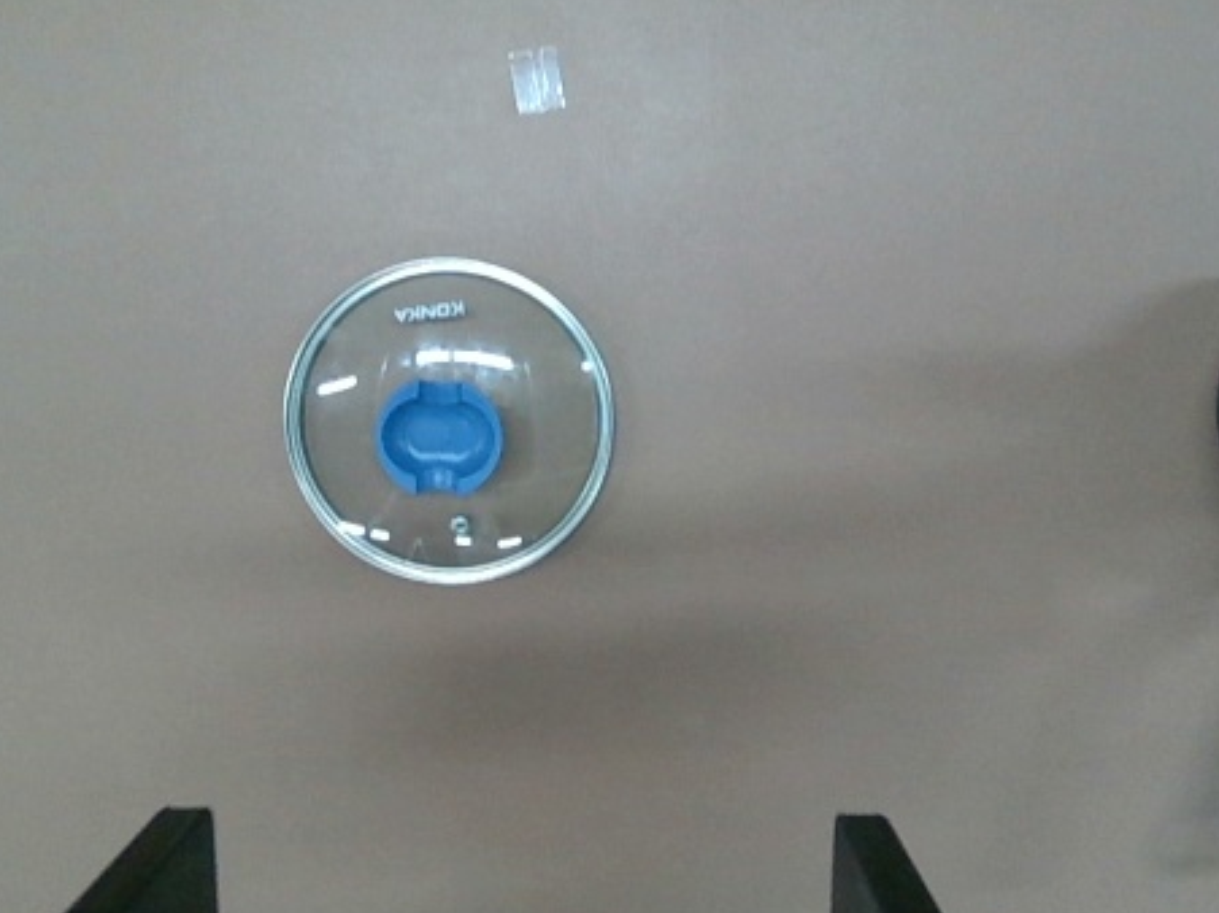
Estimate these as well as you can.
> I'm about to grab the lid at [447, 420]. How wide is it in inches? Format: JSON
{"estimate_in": 7}
